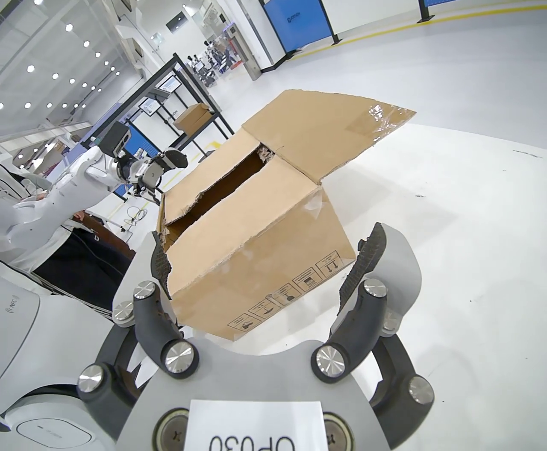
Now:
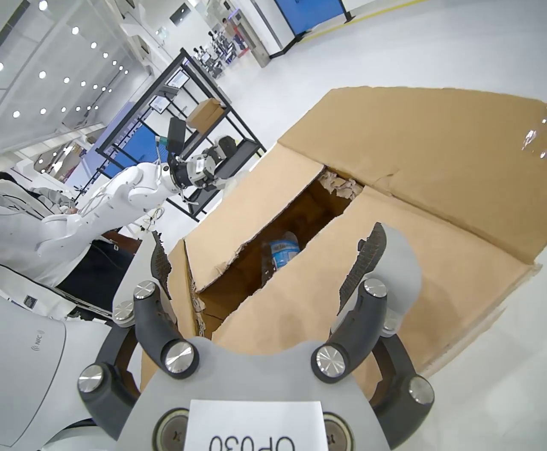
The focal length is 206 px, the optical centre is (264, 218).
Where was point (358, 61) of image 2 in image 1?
[342, 81]
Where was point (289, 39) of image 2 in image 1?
[280, 55]
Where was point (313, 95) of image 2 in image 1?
hidden
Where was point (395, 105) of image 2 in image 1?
[339, 104]
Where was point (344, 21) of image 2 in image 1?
[332, 43]
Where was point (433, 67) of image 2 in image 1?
[408, 90]
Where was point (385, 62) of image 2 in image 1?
[366, 83]
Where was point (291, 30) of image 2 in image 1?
[282, 48]
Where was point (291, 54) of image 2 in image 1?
[281, 70]
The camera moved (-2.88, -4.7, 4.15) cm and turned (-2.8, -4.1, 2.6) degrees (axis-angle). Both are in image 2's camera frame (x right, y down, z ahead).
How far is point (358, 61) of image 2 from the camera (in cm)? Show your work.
Same point in image 1: (342, 81)
Lens distortion: too large to triangulate
Depth by eye: about 201.2 cm
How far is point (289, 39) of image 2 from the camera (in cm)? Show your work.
Same point in image 1: (280, 55)
Lens distortion: too large to triangulate
Depth by eye: about 391.4 cm
